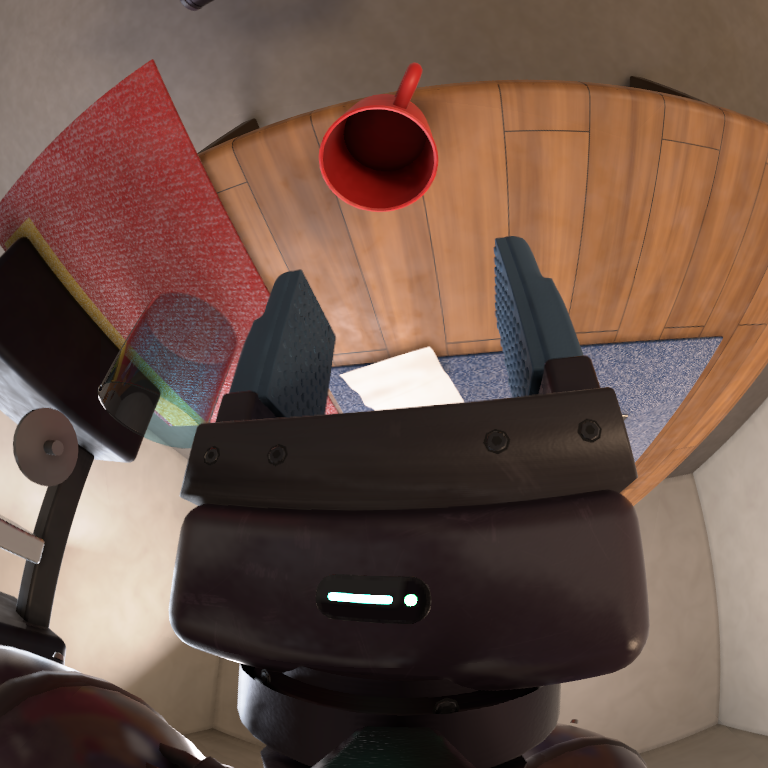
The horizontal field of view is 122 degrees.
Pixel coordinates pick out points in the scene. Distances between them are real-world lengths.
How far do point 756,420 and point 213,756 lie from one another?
5392 millimetres

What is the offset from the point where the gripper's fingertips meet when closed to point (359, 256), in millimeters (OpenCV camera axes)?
(-37, -118, 284)

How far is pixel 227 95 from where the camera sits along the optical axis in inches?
29.79

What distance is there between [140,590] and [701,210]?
3564 millimetres

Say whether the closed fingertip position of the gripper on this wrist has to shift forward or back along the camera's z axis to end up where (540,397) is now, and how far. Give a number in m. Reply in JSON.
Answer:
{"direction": "back", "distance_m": 0.062}

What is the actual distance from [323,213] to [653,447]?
95.2cm

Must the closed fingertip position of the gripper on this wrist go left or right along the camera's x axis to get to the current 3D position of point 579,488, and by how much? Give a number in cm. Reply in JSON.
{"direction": "right", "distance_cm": 2.5}

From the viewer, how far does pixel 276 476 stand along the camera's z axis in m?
0.07

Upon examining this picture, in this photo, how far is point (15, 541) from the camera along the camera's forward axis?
337 millimetres

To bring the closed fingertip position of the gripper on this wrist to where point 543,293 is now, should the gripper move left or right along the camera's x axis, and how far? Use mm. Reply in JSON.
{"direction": "right", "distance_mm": 34}

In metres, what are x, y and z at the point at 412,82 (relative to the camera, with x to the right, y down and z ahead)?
(0.020, -0.211, 0.191)

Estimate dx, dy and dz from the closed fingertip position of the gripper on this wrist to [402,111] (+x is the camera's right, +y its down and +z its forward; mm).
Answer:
(5, -156, 75)

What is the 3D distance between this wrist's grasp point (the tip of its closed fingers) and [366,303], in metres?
0.35

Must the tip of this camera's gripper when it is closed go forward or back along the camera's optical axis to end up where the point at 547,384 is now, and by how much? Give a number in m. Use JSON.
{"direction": "back", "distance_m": 0.053}

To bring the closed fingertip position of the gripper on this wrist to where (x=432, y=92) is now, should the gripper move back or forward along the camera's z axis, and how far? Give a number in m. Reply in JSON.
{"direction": "forward", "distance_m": 0.126}

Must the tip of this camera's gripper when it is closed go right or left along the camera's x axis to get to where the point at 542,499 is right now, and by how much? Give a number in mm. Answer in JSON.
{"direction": "right", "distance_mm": 20}

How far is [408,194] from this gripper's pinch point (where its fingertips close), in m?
0.19

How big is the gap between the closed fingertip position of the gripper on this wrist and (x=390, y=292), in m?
0.34

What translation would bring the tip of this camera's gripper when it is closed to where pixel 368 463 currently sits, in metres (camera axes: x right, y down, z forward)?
(-0.010, 0.048, -0.061)

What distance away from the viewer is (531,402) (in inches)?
2.53
